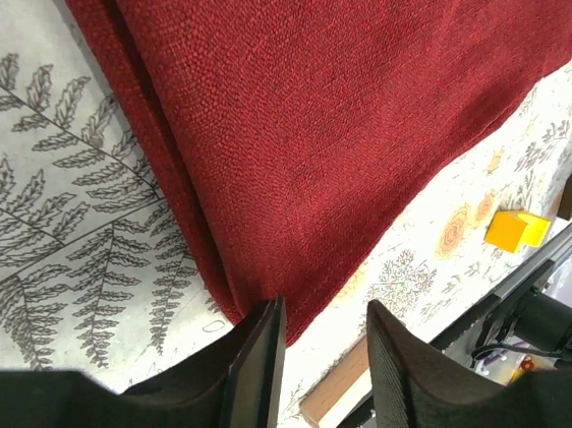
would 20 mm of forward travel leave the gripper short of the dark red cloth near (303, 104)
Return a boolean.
True
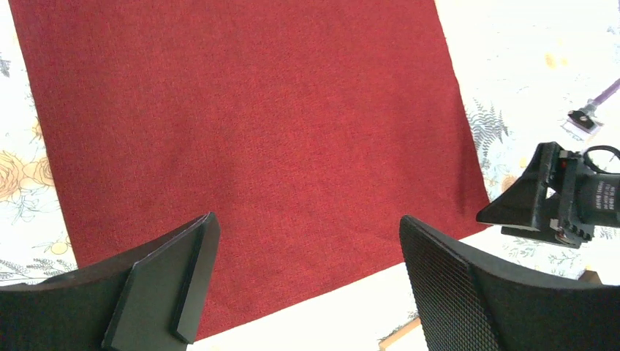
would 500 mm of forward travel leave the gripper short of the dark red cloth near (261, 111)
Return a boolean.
False
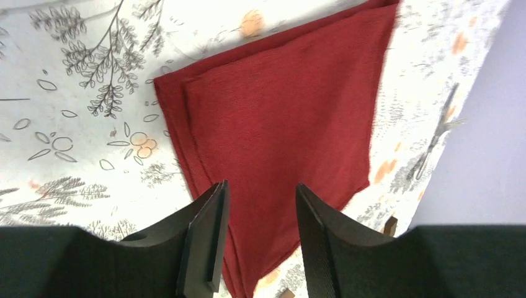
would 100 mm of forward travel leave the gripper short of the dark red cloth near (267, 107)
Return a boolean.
False
